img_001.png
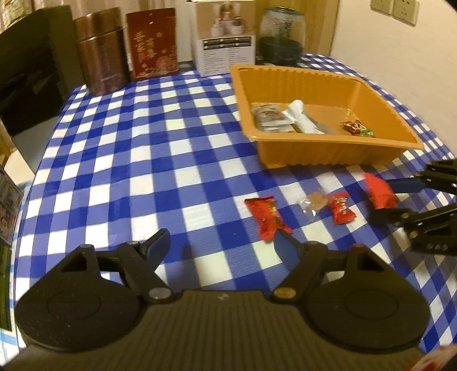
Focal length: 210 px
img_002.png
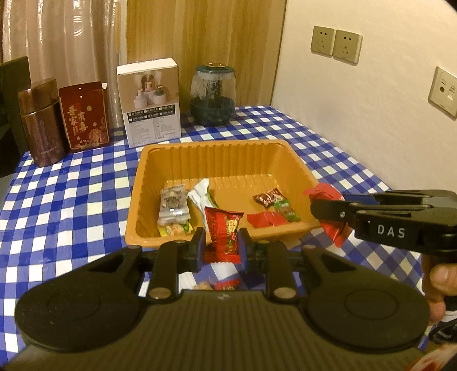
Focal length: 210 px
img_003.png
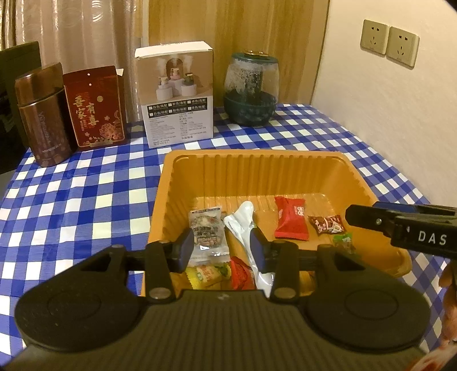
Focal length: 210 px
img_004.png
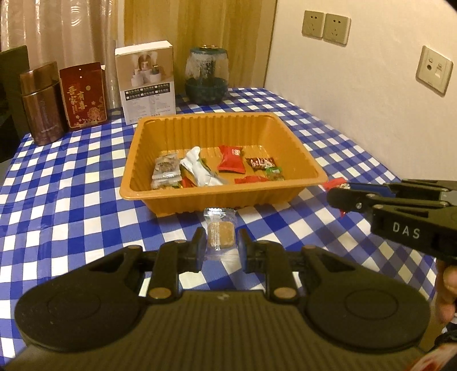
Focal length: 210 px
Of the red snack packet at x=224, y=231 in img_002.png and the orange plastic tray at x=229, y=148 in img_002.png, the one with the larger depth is the orange plastic tray.
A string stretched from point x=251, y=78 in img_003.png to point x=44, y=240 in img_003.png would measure 46 centimetres.
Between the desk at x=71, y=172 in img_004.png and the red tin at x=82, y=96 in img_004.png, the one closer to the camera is the desk.
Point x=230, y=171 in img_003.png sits 29 centimetres from the camera.
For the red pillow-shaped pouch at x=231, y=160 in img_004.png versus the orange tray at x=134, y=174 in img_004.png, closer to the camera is the orange tray.
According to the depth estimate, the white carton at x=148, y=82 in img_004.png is 44 centimetres from the camera.
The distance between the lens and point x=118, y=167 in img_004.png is 36 centimetres.
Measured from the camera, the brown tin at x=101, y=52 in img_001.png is 33 centimetres away.
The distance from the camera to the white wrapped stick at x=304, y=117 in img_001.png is 29 centimetres.
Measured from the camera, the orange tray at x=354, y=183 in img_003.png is 26 centimetres away.
